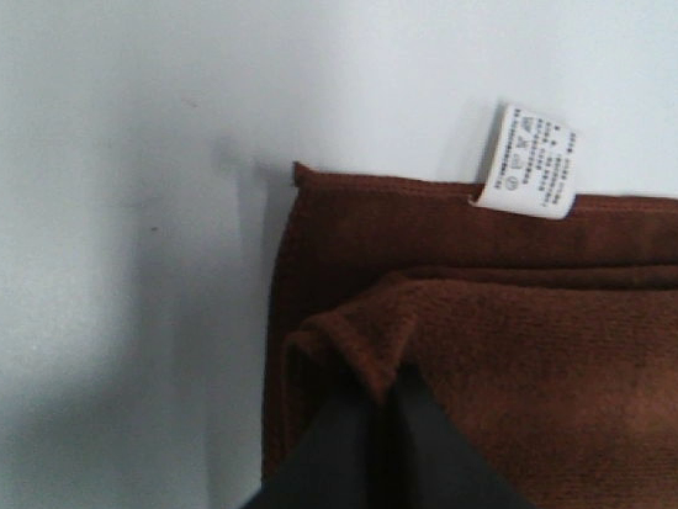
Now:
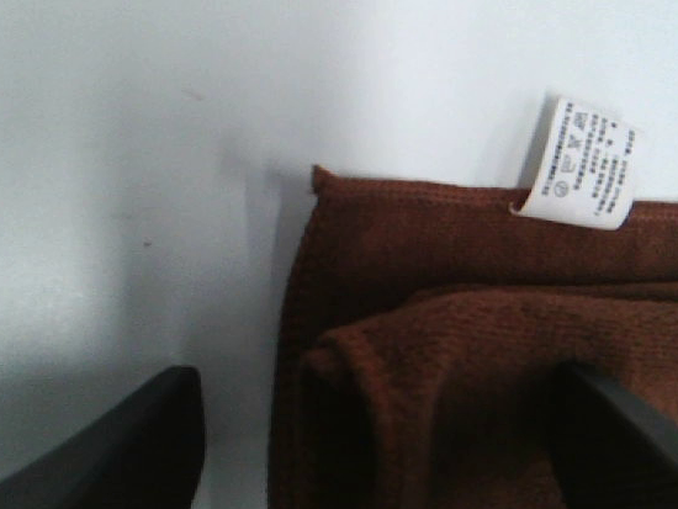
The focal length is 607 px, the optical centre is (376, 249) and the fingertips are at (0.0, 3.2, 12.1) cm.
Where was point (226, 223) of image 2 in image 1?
[220, 213]
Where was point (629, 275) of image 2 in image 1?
[577, 260]
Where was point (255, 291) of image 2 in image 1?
[247, 271]
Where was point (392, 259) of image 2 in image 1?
[366, 243]
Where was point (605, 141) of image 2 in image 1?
[549, 141]
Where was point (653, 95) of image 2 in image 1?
[596, 100]
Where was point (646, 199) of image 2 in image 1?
[589, 192]
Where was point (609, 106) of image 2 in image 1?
[555, 109]
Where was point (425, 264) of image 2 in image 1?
[395, 248]
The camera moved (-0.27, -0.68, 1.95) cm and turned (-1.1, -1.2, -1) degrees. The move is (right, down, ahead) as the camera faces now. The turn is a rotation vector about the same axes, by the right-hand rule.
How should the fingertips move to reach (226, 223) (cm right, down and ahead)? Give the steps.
Match in image 1: (220, 213)
Lens distortion: small
Corrected for the turn = (220, 213) rotated by (1.1, 1.2, 1) degrees = (234, 199)
Disparity in y = 199 - 223 = -24 px
Pixels from centre = 199 - 249 = -50 px
Depth = (focal length * move down - pixels from centre * move ahead) / disparity = (607 * (-0.68) - (-50) * 1.95) / (-24) = (-412.76 - (-97.5)) / (-24) = -315.26 / (-24) = 13.1 cm
Right of the camera = (x - centre x) * depth / focal length = (226 - 376) * 13.1 / 607 = -3.2 cm
Down from the camera = (y - centre y) * depth / focal length = (223 - 249) * 13.1 / 607 = -0.6 cm
From the fingertips = (right, down, depth) - fingertips = (-3.2, -0.6, 13.1) - (0.0, 3.2, 12.1) = (-3.2, -3.8, 1.0) cm
Is that point where the fingertips would close? no
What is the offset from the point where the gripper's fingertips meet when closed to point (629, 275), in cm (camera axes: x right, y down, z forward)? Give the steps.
Match in image 1: (577, 260)
Lens distortion: small
Corrected for the turn = (577, 260) rotated by (1.1, 1.2, 1) degrees = (591, 252)
Disparity in x = 591 - 629 = -38 px
Pixels from centre = 591 - 376 = 215 px
Depth = (focal length * move right - pixels from centre * move ahead) / disparity = (607 * (-0.27) - 215 * 1.95) / (-38) = (-163.89 - 419.25) / (-38) = -583.14 / (-38) = 15.3 cm
Right of the camera = (x - centre x) * depth / focal length = (629 - 376) * 15.3 / 607 = 6.4 cm
Down from the camera = (y - centre y) * depth / focal length = (275 - 249) * 15.3 / 607 = 0.7 cm
From the fingertips = (right, down, depth) - fingertips = (6.4, 0.7, 15.3) - (0.0, 3.2, 12.1) = (6.4, -2.5, 3.2) cm
Is that point where the fingertips would close? no
